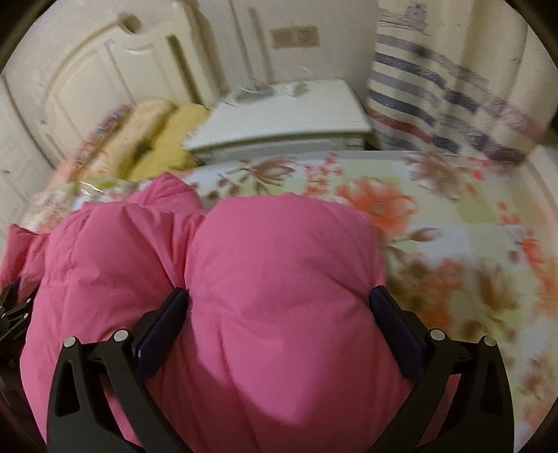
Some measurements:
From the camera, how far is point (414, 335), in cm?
6.1 cm
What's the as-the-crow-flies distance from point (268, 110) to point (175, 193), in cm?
56.4 cm
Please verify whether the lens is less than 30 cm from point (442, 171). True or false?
true
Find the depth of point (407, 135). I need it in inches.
20.0 in
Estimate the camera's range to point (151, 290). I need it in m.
0.095 m
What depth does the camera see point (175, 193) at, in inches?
6.1 in
